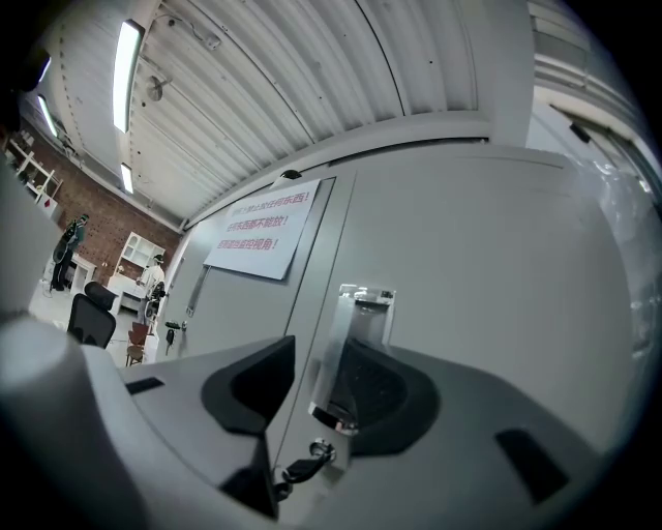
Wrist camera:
> The point at (265, 195) closer than the point at (415, 239)? True or false?
false
> Which is nearer in depth, the point at (267, 182) or the point at (414, 304)?
the point at (414, 304)
> Tell me if the handle at pixel (358, 330) is nearer to the camera than 20 cm. True or false?
true
> Can you tell how far the point at (252, 339) is from the camera?
14.3 cm
> whats closer to the camera the point at (224, 172) or the point at (251, 254)
the point at (251, 254)
